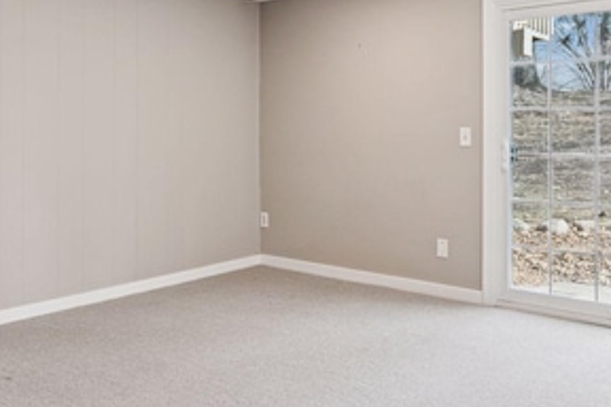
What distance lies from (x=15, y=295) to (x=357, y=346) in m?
2.17

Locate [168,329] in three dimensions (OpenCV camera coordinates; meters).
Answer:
(-0.80, 0.73, 4.23)

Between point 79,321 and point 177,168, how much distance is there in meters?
1.40

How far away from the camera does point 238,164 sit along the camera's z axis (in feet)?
19.2

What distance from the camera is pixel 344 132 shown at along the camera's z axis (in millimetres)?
5411

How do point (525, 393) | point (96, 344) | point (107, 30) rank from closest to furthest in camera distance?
point (525, 393)
point (96, 344)
point (107, 30)

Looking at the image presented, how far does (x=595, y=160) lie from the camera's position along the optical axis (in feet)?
13.8

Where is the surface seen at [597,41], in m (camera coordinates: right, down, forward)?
(1.80, -1.00, 4.15)

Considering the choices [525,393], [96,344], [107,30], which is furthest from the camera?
[107,30]

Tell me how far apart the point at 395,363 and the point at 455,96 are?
2.02 m

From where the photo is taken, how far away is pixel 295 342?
3.97 m

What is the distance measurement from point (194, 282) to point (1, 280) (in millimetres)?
1446

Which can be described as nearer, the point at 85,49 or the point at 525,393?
the point at 525,393

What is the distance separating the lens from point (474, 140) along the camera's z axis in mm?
4687

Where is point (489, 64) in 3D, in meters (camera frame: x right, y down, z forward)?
(1.23, -0.93, 4.55)

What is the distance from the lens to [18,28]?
4324mm

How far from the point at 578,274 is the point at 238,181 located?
2.79 metres

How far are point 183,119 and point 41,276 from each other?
1527mm

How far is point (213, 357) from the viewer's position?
12.3 ft

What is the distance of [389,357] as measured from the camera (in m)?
3.70

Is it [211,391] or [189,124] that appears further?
[189,124]

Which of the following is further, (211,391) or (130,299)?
(130,299)

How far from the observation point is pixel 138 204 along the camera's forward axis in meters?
5.11
